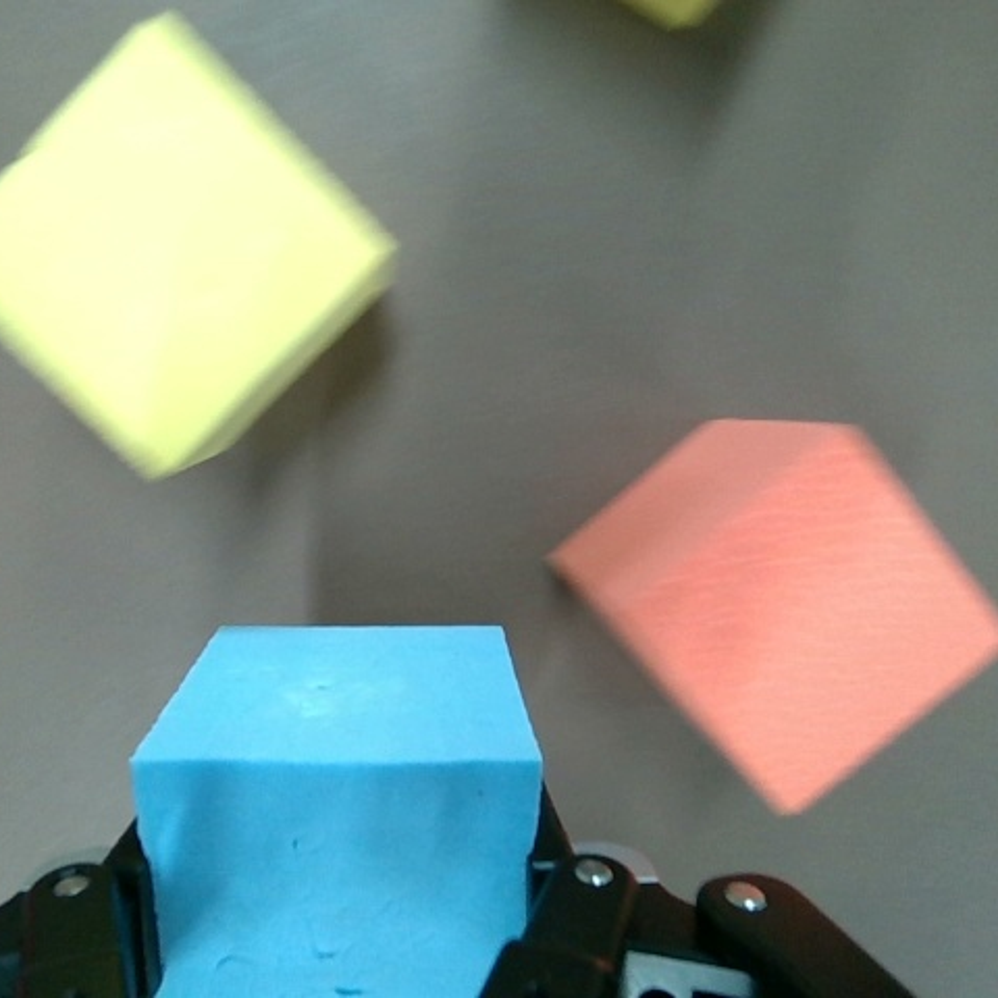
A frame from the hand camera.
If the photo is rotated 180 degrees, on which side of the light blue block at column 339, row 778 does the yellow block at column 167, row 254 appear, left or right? right
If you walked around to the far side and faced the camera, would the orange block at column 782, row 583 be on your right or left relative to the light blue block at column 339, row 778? left
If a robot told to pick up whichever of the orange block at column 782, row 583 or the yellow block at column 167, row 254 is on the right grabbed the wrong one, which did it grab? the yellow block
